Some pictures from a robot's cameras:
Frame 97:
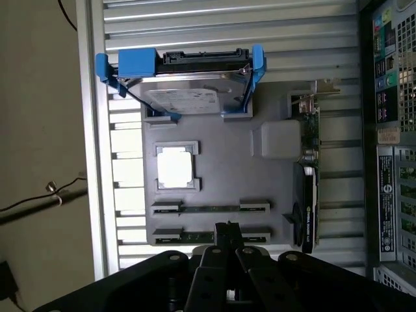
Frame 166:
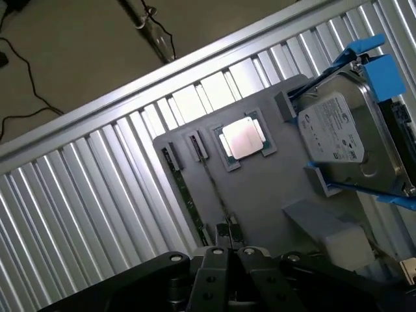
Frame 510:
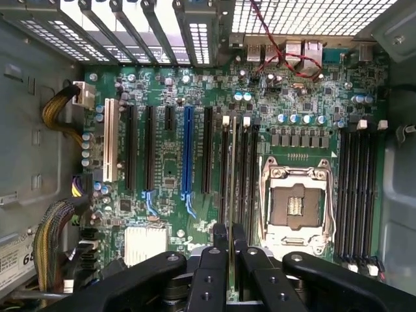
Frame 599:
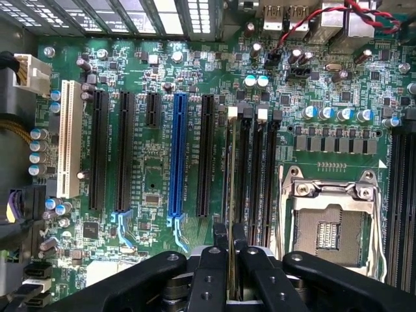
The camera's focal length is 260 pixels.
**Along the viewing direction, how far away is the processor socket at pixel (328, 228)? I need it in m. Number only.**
0.191

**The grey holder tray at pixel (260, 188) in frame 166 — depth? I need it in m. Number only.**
0.315

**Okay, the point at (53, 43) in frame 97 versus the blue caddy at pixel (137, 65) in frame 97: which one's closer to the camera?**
blue caddy at pixel (137, 65) in frame 97

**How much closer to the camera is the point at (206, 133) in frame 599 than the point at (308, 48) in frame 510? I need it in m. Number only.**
0.046

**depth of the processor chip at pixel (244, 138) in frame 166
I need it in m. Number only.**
0.301

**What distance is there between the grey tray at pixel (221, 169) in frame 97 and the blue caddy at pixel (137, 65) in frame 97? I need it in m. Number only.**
0.183

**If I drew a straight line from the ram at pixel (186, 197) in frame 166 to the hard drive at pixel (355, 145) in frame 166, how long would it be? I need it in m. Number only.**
0.183

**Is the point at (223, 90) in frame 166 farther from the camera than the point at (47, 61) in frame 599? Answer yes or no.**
Yes.

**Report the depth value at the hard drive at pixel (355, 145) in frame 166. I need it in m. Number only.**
0.201

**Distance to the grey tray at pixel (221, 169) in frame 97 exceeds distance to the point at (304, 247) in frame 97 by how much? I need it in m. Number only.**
0.068

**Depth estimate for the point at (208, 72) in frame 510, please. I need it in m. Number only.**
0.270

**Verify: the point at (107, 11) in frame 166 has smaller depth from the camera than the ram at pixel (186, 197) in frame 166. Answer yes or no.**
No.

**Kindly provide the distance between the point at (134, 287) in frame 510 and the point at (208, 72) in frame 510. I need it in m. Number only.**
0.231

